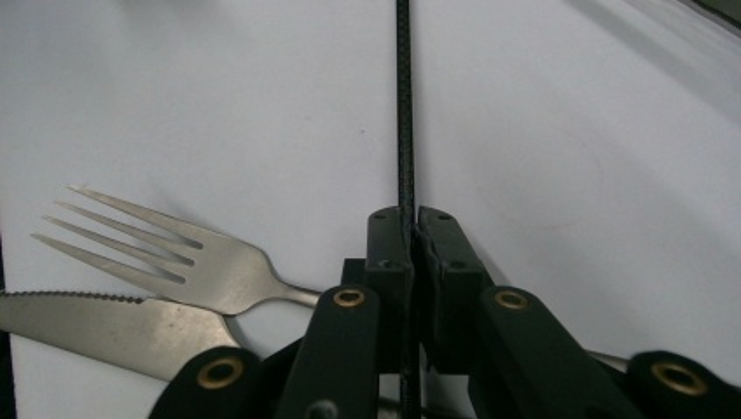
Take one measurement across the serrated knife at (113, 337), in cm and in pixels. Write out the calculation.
Actual size ≈ 1.9 cm
Edge pixels: (108, 361), (123, 297)
Size in the image = √((123 - 108)² + (361 - 297)²) = 66 px
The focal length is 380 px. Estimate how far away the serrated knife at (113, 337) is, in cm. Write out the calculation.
Depth = focal length × actual size / size in the image = 380 × 1.9 / 66 = 10.9 cm
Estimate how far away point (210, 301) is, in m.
0.114
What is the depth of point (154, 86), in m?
0.163
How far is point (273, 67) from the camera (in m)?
0.159
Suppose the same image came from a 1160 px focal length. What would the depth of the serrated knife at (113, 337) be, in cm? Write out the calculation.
Depth = focal length × actual size / size in the image = 1160 × 1.9 / 66 = 33.4 cm
